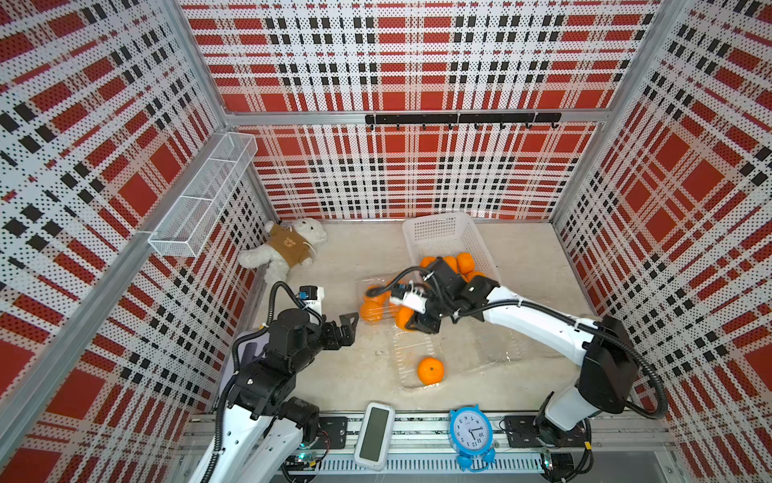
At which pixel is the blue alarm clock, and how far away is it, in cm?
(470, 430), 72.7 cm
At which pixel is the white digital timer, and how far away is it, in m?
(376, 428), 0.719 m
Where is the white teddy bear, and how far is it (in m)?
(286, 246), 1.052 m
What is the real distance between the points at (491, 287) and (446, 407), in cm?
41.6
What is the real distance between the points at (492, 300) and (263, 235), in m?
0.995
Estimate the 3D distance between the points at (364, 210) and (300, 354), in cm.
79.7
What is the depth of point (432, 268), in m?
0.624
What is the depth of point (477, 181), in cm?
115.1
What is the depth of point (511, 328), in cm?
54.6
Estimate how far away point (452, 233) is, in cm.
116.3
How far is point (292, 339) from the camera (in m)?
0.517
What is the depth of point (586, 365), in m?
0.432
